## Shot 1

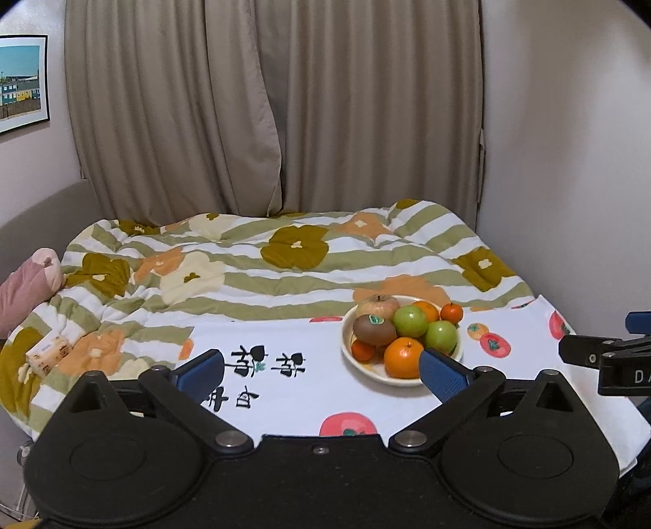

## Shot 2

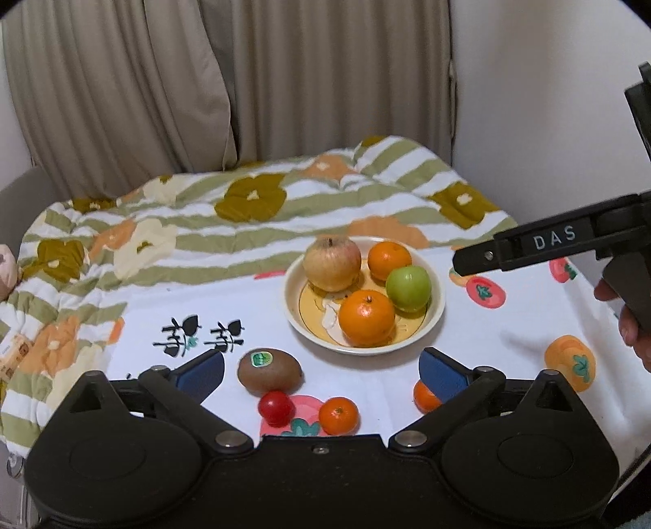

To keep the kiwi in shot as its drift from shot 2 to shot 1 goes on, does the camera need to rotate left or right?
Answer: right
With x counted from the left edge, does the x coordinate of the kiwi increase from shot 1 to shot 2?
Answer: no
